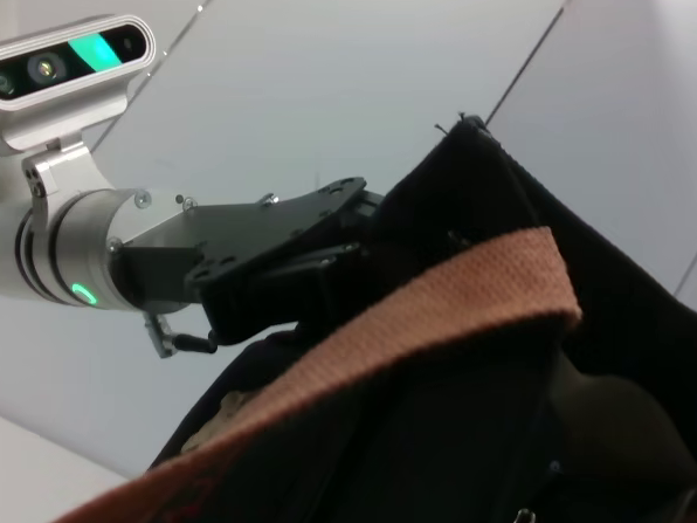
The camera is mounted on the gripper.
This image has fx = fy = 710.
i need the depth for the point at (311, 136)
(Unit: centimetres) 88.0
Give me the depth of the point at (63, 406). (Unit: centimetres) 80.2
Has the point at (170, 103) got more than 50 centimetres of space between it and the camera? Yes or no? yes
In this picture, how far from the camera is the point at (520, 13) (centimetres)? 99.1
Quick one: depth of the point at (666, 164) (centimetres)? 75.7
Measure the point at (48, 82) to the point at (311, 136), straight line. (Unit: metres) 0.616
